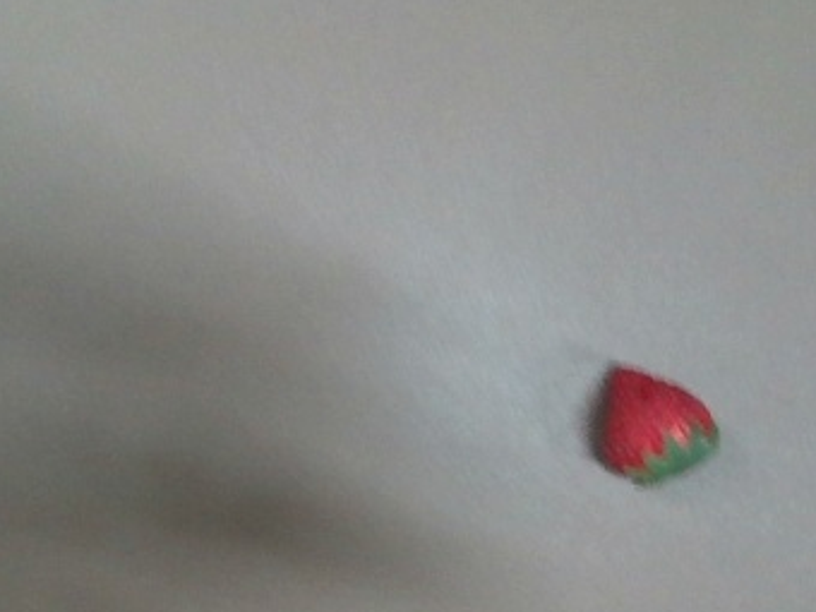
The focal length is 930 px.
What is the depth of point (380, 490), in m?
0.285
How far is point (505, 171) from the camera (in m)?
0.276
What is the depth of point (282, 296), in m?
0.276
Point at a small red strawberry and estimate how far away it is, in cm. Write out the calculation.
Location: (658, 426)
Edges: (604, 407), (705, 458)
Size in pixels = √((705 - 604)² + (458 - 407)²) = 113 px
True size ≈ 3.2 cm
Depth = focal length · true size / size in pixels = 930 · 3.2 / 113 = 26.3 cm
